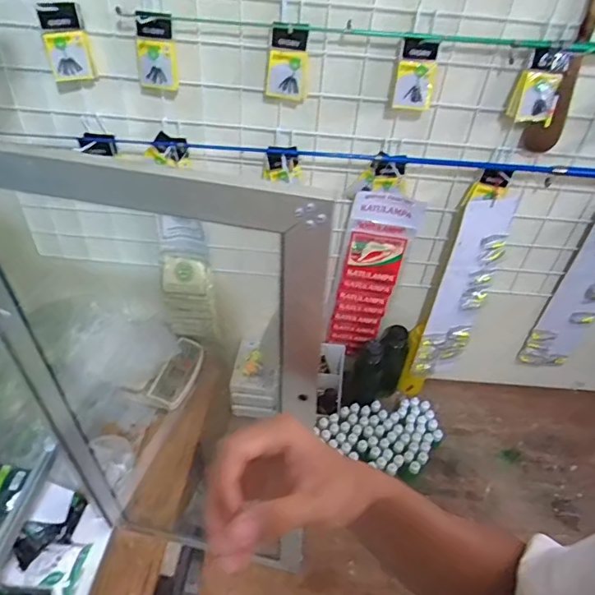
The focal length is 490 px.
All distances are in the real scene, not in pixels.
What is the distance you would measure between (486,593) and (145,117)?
2.381 ft

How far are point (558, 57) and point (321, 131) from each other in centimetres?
32.0

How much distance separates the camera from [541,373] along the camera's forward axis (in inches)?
42.28

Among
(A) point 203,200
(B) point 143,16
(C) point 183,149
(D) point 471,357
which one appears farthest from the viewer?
(D) point 471,357

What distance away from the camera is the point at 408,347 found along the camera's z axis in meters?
1.012

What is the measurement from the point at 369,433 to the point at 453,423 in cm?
19.9

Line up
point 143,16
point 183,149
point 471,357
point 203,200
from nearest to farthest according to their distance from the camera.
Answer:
point 203,200, point 143,16, point 183,149, point 471,357

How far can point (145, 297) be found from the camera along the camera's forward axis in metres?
0.966

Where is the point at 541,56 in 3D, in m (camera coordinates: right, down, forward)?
(0.306, -0.302, 0.613)

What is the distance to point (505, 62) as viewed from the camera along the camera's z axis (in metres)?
0.644

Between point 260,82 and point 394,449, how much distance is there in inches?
27.11

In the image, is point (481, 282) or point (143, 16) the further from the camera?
point (481, 282)

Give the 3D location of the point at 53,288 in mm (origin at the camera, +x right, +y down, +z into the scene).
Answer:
(-469, -18, 945)

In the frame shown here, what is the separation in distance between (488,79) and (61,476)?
2.818 ft

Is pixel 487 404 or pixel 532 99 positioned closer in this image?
pixel 532 99

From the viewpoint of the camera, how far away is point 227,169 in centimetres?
78.1

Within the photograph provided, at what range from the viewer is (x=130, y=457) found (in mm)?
820

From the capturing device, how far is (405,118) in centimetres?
72.4

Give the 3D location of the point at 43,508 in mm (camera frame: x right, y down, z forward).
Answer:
(-358, 298, 693)

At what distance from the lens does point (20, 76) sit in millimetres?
705

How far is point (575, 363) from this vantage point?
1.041 m

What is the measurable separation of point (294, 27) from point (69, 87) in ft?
1.120

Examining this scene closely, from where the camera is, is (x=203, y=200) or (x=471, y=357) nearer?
(x=203, y=200)
